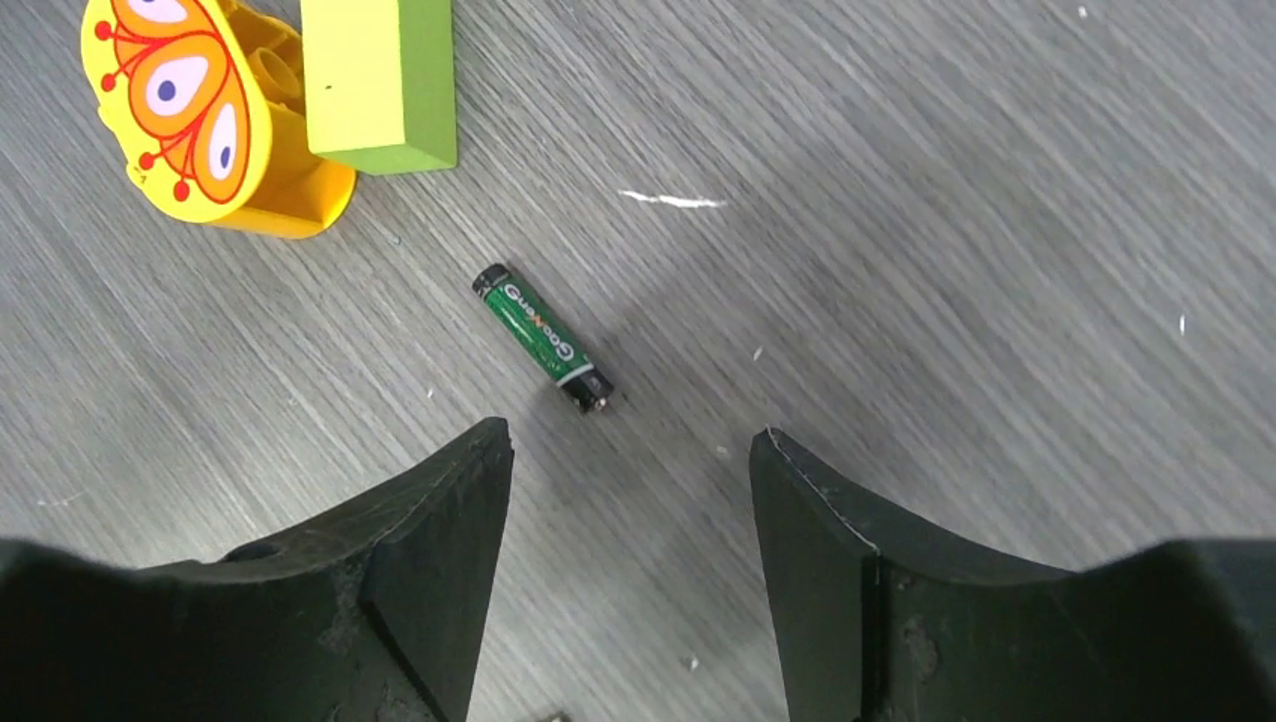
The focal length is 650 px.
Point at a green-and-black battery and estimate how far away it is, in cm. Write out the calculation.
Position in the image: (503, 289)
Opposite edges: (485, 269), (604, 405)
Apparent size = √((604 − 485)² + (405 − 269)²) = 181 px
Physical size ≈ 4.4 cm
Distance = focal length × physical size ÷ apparent size = 650 × 4.4 ÷ 181 = 15.8 cm
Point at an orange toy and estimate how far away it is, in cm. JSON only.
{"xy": [193, 60], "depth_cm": 14.5}
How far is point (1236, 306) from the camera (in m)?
0.134
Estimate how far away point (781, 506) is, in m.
0.114
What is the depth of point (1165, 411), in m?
0.138
